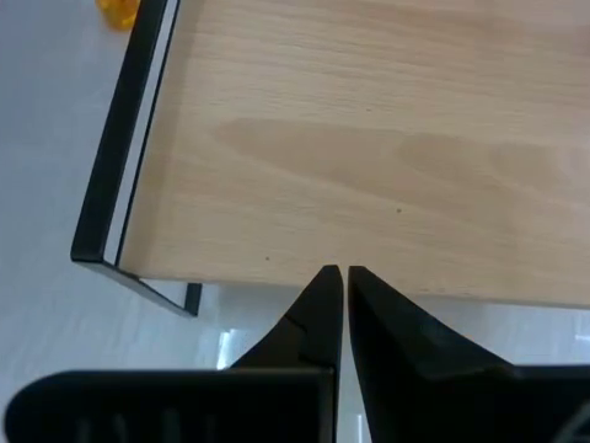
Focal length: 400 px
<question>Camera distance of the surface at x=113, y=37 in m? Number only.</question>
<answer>0.391</answer>
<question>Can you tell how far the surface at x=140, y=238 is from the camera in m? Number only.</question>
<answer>0.172</answer>
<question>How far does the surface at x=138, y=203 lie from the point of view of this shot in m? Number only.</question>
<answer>0.177</answer>
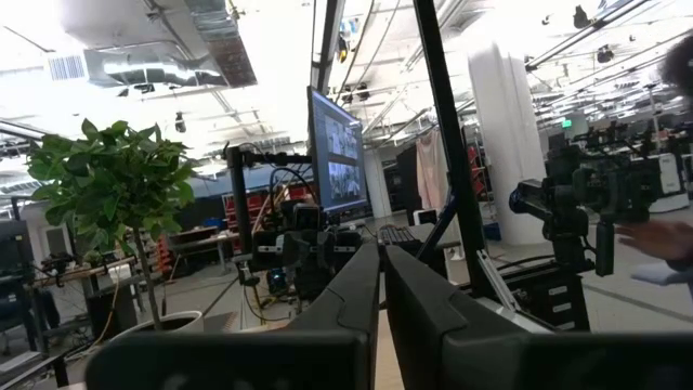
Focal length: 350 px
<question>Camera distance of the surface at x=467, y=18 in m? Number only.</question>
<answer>3.669</answer>
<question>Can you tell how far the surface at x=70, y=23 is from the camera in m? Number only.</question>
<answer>2.752</answer>
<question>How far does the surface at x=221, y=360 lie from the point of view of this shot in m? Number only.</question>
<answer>0.035</answer>
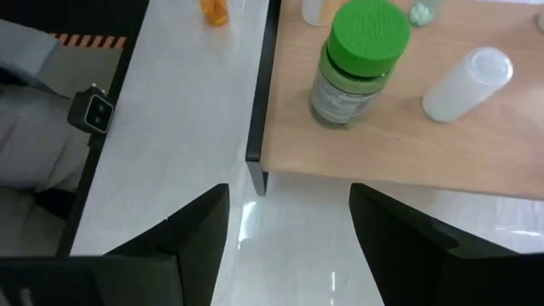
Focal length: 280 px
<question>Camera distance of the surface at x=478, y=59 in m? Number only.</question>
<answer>0.185</answer>
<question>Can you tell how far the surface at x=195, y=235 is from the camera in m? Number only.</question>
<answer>0.069</answer>
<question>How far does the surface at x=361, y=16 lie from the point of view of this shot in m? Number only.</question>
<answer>0.153</answer>
